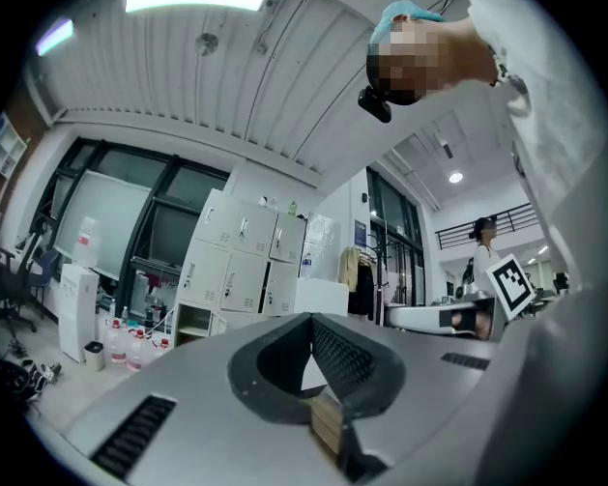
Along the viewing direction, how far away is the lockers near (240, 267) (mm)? Approximately 1054 mm.
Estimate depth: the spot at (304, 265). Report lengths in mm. Approximately 1281 mm.
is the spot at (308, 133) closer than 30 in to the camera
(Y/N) N.
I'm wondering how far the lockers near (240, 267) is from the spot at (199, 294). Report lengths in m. Approximately 0.359 m.
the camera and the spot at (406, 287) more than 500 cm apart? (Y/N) N.
